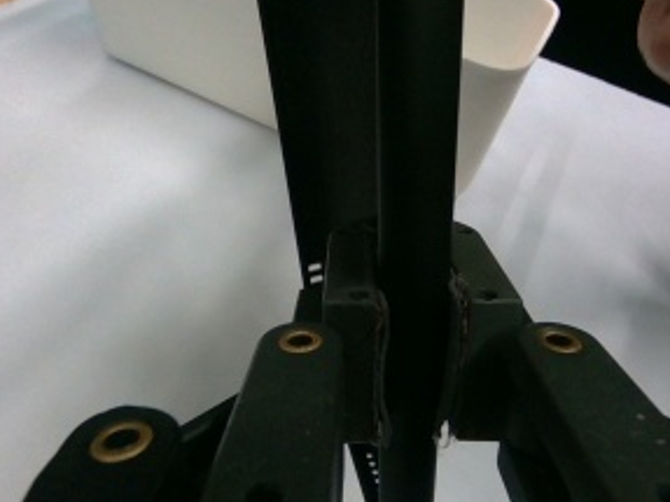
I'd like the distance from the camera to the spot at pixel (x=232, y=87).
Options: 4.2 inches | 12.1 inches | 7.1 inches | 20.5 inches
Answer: 12.1 inches
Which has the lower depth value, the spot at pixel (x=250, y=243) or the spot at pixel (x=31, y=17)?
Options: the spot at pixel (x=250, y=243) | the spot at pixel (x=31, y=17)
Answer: the spot at pixel (x=250, y=243)
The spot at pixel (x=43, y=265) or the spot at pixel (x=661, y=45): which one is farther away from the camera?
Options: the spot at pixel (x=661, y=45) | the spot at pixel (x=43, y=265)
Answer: the spot at pixel (x=43, y=265)
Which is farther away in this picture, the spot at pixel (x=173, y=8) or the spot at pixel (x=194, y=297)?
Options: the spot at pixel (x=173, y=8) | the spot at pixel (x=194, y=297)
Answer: the spot at pixel (x=173, y=8)
